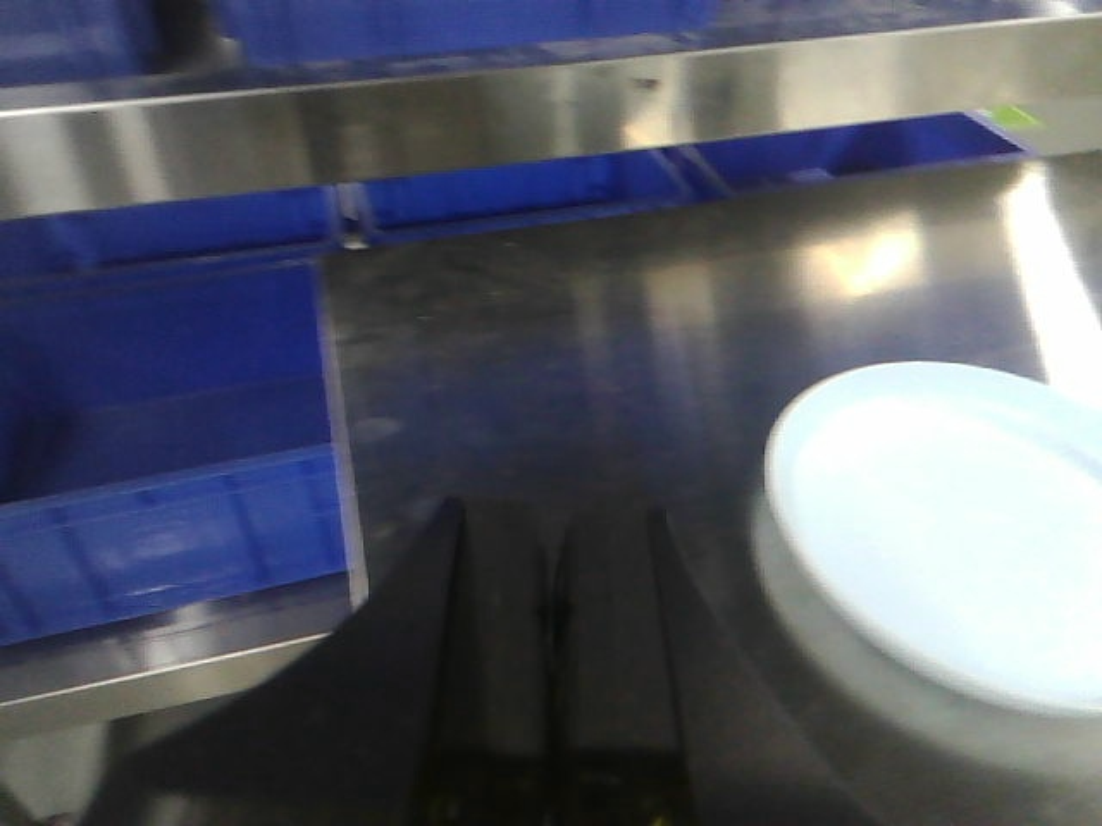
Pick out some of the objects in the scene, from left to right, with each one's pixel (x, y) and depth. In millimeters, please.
1. blue plastic bin: [179, 453]; 1000 mm
2. white plate: [951, 515]; 374 mm

